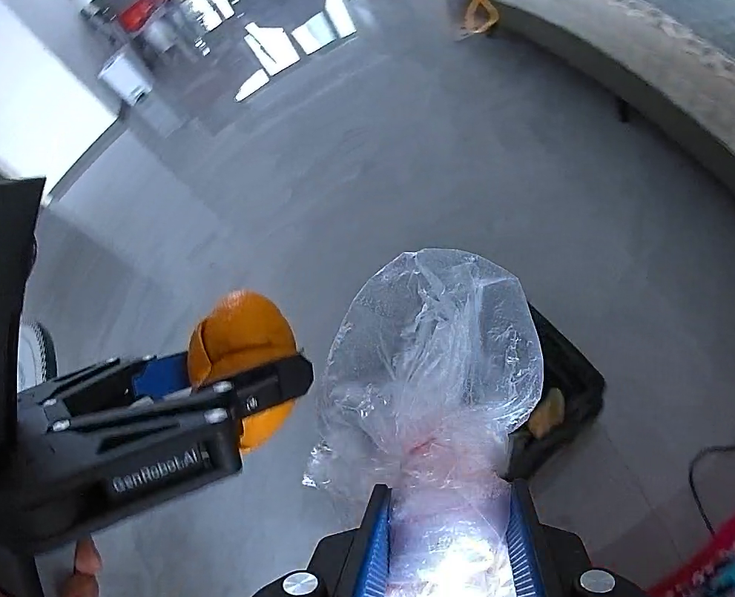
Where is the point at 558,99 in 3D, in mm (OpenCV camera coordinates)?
(498, -587, 1118)

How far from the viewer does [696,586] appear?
1.111ft

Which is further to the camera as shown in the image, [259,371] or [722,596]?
[722,596]

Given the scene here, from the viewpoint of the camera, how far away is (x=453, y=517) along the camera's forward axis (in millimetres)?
98

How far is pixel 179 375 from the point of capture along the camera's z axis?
0.196m

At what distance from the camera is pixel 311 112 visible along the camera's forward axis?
1537 mm

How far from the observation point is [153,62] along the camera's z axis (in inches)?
110.12

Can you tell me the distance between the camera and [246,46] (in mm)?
2319

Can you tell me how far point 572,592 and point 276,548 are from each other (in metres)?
0.933

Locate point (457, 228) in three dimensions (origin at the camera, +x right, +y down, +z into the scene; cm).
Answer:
(20.0, -16.3, 102.5)

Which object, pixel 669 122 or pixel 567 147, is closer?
pixel 669 122

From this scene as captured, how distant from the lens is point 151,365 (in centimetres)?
18.8

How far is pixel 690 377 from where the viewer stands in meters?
0.670

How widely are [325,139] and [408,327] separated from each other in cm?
139.7

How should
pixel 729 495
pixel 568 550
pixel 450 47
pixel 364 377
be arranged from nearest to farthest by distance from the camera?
pixel 568 550
pixel 364 377
pixel 729 495
pixel 450 47

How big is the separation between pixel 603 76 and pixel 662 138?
9.36 inches

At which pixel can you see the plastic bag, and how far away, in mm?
[436,367], 115 mm

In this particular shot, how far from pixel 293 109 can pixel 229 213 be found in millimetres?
490
